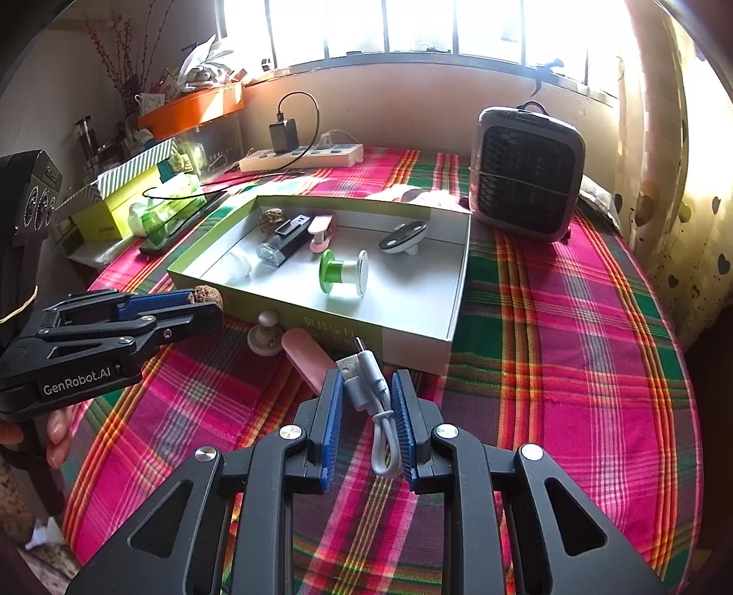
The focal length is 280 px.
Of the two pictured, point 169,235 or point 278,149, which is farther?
point 278,149

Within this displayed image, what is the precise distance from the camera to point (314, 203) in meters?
0.28

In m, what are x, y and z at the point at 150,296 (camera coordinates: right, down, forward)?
(-0.135, -0.007, 0.141)

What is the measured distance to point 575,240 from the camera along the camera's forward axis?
264mm

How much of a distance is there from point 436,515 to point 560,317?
172mm

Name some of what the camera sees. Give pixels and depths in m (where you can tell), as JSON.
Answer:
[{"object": "walnut", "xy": [206, 294], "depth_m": 0.152}, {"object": "white USB cable", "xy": [364, 389]}, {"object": "white knob", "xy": [266, 334], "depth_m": 0.177}]

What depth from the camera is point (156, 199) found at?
1.138 feet

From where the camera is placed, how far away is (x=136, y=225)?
0.34m

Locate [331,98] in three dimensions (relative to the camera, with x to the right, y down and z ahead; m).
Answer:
(-0.072, -0.461, 0.496)

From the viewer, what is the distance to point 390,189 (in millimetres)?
357

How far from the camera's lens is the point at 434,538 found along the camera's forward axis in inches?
3.92

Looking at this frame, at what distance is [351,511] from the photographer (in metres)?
0.11

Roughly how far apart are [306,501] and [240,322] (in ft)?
0.47

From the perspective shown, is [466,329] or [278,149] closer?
[466,329]

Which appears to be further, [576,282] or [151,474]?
[576,282]

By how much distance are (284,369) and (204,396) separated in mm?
62

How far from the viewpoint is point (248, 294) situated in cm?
17.6

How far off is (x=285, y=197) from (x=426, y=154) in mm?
335
